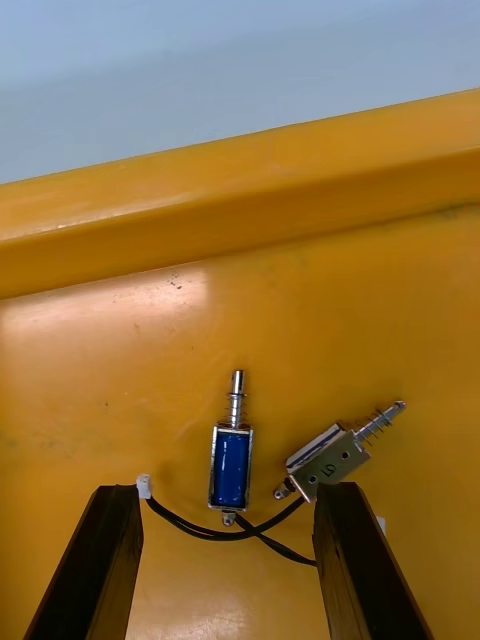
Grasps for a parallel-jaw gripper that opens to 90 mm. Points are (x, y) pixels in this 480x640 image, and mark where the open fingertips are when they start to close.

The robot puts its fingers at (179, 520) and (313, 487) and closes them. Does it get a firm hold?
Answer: No

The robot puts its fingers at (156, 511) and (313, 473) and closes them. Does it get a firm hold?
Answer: No

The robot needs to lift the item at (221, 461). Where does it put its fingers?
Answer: [[193, 471], [265, 477]]

